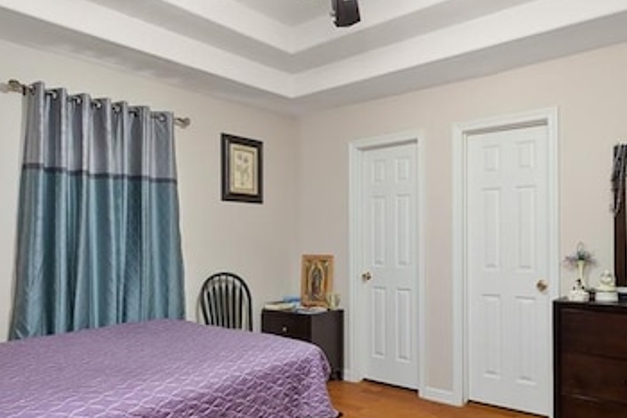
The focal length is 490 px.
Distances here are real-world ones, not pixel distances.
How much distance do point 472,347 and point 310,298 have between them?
151 centimetres

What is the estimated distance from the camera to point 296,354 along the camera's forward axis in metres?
2.50

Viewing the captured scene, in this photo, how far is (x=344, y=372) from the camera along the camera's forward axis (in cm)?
439

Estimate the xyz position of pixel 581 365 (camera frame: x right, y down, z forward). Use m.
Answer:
(1.51, 0.88, 2.64)

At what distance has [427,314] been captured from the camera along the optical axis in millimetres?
3842

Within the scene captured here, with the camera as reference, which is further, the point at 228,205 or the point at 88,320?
the point at 228,205

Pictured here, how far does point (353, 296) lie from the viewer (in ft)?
14.3

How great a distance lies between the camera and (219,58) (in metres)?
3.73

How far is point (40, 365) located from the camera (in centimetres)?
225

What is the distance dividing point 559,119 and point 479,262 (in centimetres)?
116

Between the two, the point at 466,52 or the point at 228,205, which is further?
the point at 228,205

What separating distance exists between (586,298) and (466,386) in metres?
1.31

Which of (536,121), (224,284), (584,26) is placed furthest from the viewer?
(224,284)

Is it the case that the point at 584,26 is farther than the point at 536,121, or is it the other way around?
the point at 536,121

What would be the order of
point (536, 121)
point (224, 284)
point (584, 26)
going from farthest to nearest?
point (224, 284) → point (536, 121) → point (584, 26)

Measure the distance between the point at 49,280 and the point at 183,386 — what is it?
1588mm

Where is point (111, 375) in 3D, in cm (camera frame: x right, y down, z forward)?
(-84, 70, 207)

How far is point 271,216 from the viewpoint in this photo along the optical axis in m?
4.63

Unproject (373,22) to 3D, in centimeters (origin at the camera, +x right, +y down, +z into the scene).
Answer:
(41, -121, 332)

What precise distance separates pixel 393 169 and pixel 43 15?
264cm

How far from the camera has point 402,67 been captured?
3549 millimetres

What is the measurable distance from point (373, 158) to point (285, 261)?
1285 mm

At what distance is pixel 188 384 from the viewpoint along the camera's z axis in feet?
6.64
